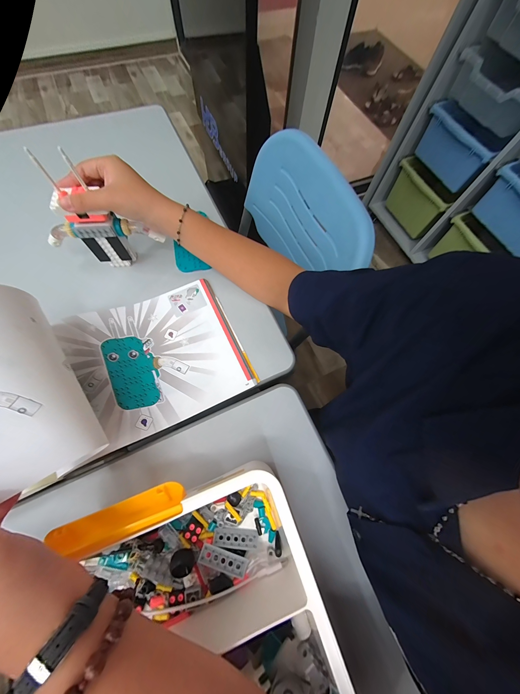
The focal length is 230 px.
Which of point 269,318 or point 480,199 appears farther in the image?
point 480,199

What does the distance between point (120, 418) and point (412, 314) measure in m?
0.327

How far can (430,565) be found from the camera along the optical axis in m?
0.164

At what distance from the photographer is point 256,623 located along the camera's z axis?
0.189m

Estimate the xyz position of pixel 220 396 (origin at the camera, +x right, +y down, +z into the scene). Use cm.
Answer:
(-5.3, 6.6, 31.2)

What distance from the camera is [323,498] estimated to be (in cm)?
28.1

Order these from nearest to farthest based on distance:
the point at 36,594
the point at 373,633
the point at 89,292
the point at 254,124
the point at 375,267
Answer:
the point at 36,594
the point at 373,633
the point at 89,292
the point at 254,124
the point at 375,267

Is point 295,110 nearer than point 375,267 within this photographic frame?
Yes

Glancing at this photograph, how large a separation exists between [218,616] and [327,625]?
0.098 metres

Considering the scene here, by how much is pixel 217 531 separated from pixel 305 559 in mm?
105

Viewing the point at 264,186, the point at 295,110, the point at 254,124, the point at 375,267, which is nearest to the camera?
the point at 264,186

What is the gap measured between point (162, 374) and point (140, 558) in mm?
196

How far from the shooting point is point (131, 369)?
310 millimetres

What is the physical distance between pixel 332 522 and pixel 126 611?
0.214 metres

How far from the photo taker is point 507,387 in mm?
140

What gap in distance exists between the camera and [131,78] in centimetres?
176.7

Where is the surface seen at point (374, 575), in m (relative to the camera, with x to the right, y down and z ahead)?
(0.102, 0.203, 0.205)

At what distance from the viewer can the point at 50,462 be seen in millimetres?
191

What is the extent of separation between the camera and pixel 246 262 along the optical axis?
329mm

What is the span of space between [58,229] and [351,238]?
44.8cm

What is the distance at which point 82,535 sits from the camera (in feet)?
0.653

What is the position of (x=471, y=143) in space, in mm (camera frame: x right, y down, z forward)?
(761, -733, 833)

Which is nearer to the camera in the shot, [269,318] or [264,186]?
[269,318]
